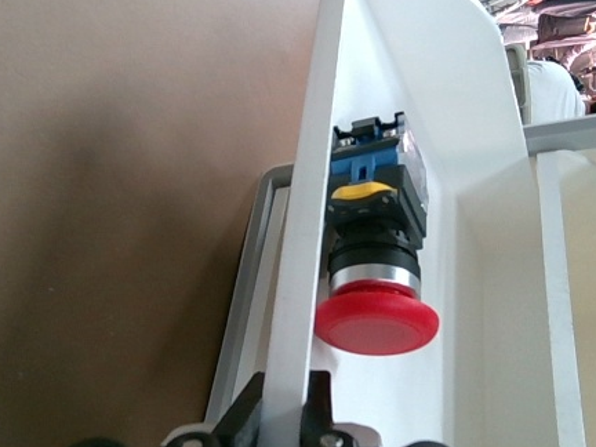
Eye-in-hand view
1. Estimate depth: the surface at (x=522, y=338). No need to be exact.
The distance from the camera to the surface at (x=522, y=338) is 32 cm.
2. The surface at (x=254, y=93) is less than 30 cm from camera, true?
no
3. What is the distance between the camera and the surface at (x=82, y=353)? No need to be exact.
The estimated depth of the surface at (x=82, y=353) from the camera is 27 cm.
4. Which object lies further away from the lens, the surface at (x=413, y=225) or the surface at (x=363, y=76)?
Depth comparison of the surface at (x=413, y=225) and the surface at (x=363, y=76): the farther is the surface at (x=363, y=76).
